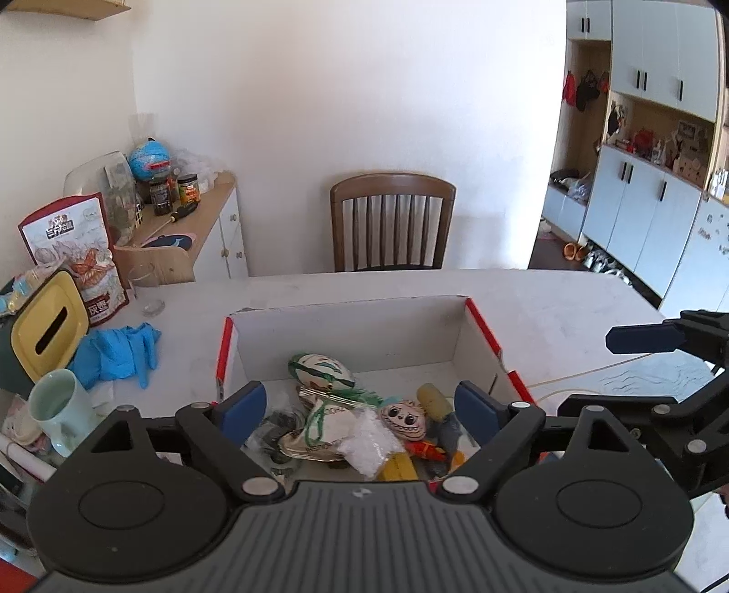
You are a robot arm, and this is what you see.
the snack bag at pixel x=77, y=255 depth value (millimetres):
411
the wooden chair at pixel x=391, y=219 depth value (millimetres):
1208
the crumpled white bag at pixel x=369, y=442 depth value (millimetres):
290
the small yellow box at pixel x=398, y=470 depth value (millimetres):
290
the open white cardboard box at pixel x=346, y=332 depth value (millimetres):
392
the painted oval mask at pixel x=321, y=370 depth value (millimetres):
354
